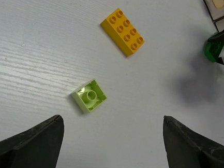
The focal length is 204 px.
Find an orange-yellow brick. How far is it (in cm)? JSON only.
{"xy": [123, 31], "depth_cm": 29.4}
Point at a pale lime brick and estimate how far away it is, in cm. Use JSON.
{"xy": [90, 95], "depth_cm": 26.4}
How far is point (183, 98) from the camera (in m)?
0.370
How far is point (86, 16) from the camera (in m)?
0.288
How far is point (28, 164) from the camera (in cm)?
9.4
